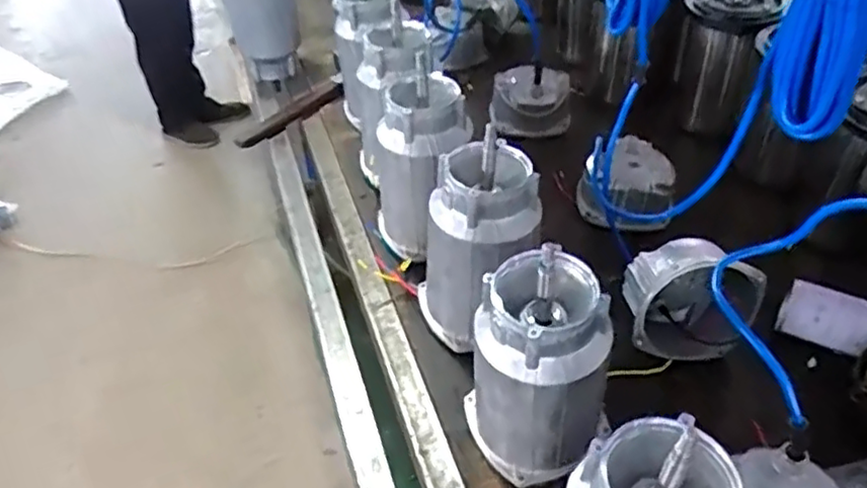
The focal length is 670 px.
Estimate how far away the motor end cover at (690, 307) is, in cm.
74.6
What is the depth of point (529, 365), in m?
0.567
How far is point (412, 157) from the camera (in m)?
0.793
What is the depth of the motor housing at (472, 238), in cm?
73.6
